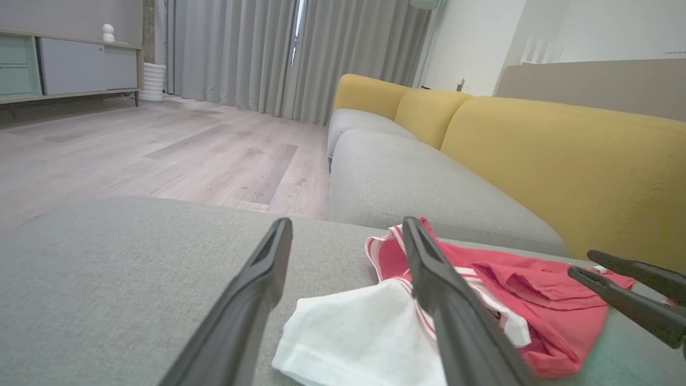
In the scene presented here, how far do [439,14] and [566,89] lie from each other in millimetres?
2300

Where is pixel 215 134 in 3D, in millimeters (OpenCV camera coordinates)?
(-984, -454, 2168)

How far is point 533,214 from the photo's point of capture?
781 mm

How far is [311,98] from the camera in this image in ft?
11.547

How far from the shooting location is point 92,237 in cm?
28.3

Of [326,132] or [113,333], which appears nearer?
[113,333]

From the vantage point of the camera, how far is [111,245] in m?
0.277

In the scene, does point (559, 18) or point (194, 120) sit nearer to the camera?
point (559, 18)

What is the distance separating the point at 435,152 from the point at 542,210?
0.555 m

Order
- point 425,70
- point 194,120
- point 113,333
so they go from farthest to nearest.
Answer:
1. point 425,70
2. point 194,120
3. point 113,333

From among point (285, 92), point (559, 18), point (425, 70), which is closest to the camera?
point (559, 18)

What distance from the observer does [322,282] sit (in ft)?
0.903

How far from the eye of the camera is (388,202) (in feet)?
2.094

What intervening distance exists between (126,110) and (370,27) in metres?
2.626

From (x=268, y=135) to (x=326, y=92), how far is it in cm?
133.4

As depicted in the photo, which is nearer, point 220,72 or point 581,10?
point 581,10

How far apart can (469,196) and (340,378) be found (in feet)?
2.181

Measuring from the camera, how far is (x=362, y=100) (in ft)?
8.962

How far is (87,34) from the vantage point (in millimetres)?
2121

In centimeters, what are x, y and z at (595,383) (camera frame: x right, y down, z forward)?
(21.7, 16.3, 21.8)

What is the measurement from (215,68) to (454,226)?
3597 millimetres

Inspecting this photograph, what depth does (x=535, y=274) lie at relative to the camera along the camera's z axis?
1.113 feet

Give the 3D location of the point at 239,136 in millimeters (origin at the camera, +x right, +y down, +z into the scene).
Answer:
(-815, -443, 2227)
